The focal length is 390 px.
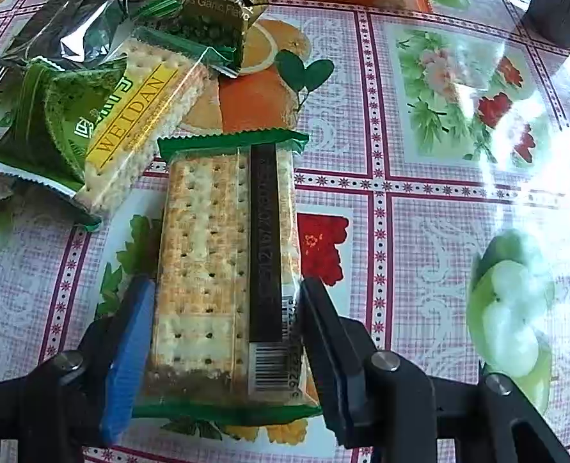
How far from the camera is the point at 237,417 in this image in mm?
106

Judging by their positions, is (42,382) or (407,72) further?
(407,72)

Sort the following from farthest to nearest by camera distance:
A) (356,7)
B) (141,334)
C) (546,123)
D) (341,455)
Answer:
(356,7) > (546,123) > (341,455) > (141,334)

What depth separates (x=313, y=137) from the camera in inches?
6.64

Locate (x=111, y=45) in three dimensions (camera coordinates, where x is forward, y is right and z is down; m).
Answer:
(0.174, -0.089, -0.096)

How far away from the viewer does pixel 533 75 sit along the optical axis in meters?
0.19

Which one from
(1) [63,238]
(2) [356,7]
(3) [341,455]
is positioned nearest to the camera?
(3) [341,455]

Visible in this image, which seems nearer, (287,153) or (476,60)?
(287,153)

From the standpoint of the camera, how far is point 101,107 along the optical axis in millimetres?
137

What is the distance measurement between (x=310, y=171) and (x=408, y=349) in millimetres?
82

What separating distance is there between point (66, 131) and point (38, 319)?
0.08 meters

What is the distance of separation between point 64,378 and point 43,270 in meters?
0.09

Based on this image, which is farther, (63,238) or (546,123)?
(546,123)

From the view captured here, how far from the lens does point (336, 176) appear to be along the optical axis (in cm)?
16.2

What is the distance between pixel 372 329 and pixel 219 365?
0.202 ft

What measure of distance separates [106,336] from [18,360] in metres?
0.08

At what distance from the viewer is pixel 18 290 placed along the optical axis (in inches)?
5.34

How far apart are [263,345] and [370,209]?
7.6 cm

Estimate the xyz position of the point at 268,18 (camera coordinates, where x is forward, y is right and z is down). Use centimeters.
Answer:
(19.7, -0.6, -11.8)

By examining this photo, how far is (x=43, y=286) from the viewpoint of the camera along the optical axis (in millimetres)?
137

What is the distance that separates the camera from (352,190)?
0.526 ft

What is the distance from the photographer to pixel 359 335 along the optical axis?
94mm

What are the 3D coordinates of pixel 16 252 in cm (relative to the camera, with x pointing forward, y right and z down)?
(14.1, -11.4, 1.2)
